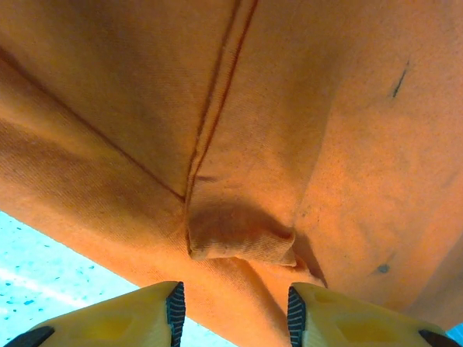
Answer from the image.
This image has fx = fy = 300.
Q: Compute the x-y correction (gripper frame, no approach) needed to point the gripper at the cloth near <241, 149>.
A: Right 0.2 centimeters, up 3.4 centimeters.
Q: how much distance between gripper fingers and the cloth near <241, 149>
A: 5.1 centimeters.
